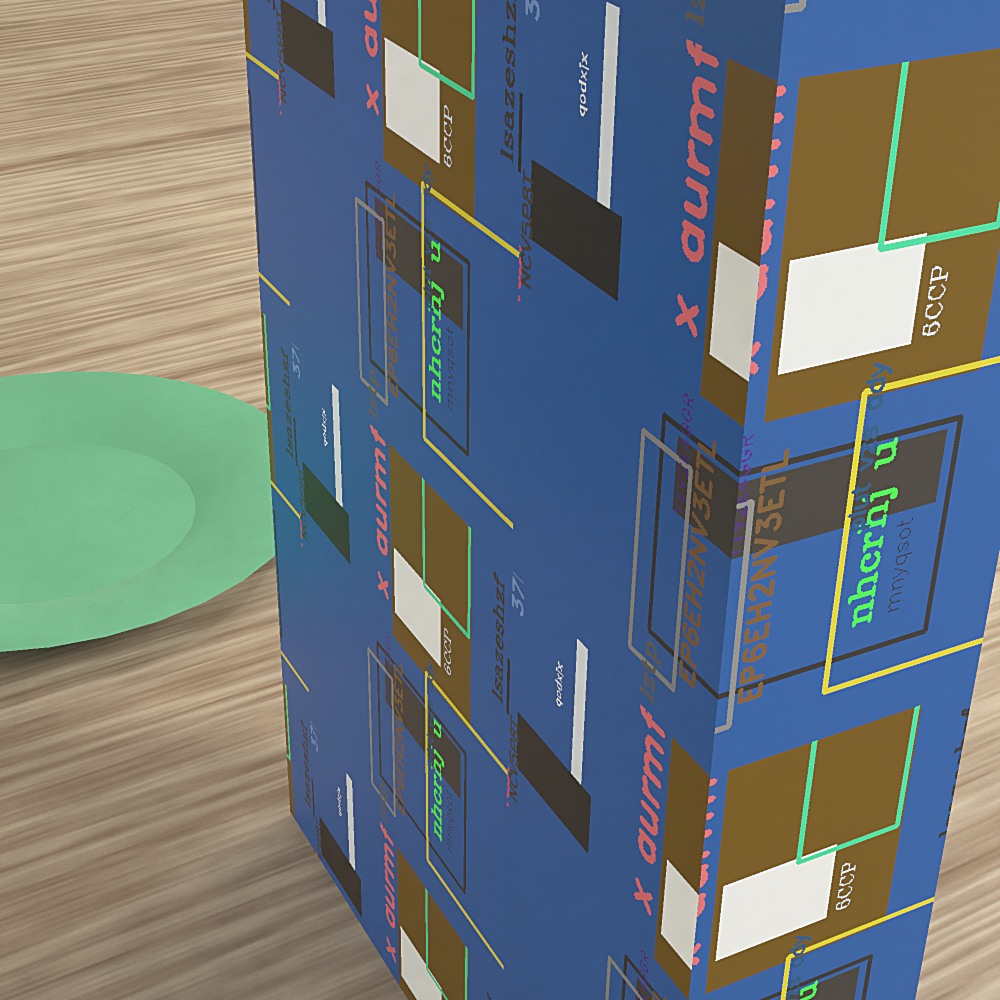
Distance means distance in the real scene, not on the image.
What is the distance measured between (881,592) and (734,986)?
0.077m

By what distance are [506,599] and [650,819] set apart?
54 millimetres

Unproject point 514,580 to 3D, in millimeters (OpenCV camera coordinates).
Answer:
(3, 15, 318)

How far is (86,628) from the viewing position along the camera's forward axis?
54.9 centimetres

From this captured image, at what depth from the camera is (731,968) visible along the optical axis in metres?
0.294

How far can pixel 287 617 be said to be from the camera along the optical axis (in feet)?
1.487

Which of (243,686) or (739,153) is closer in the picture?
(739,153)

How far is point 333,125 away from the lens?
1.141 ft

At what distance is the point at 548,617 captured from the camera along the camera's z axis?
30.9cm

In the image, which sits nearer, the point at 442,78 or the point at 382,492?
the point at 442,78

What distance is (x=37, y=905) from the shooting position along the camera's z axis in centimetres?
46.1

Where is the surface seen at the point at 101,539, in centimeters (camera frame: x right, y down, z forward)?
(-14.0, 1.4, 61.2)

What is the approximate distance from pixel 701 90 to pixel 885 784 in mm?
124

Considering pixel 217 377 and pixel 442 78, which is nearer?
pixel 442 78

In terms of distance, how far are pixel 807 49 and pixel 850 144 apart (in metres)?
0.016

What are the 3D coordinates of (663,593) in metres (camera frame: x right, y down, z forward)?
(0.025, 0.014, 0.269)

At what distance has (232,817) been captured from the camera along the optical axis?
493 millimetres

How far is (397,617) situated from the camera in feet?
1.242

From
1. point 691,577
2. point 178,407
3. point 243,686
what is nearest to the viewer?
point 691,577

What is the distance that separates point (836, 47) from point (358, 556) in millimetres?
203

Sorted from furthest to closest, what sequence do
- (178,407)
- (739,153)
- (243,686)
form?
(178,407) → (243,686) → (739,153)

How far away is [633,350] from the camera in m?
0.260

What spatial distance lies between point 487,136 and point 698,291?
64mm
